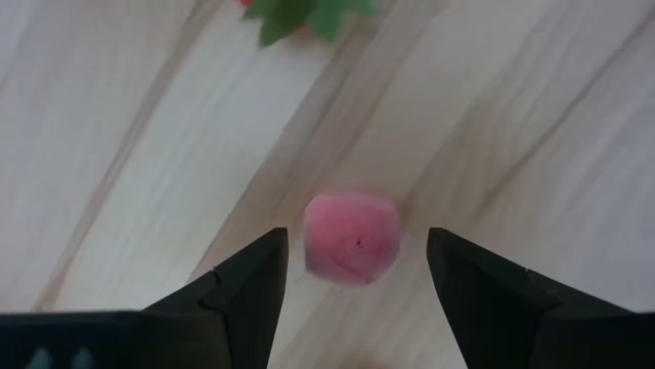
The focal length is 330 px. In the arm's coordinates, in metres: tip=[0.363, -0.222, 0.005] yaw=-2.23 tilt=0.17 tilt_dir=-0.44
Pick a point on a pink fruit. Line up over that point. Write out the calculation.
Pink fruit: pixel (351, 238)
Spot straight below the gripper: (360, 245)
Gap right in the picture ≈ -0.004 m
Gap up in the picture ≈ 0.005 m
Picture right, in the arm's axes = (cos(yaw), sin(yaw)) = (cos(-2.23), sin(-2.23)) = (-0.612, -0.790)
Picture up, in the arm's axes = (-sin(yaw), cos(yaw)) = (0.790, -0.612)
Move = gap right · picture right + gap up · picture up = -0.004 · (-0.612, -0.790) + 0.005 · (0.790, -0.612) = (0.006, 0.000) m
New position = tip + move = (0.363, -0.222) + (0.006, 0.000) = (0.369, -0.222) m
Length of the move = √(0.006² + 0.000²) = 0.006 m
Lined up already (within 0.02 m)? 0.006 < 0.02, so yes
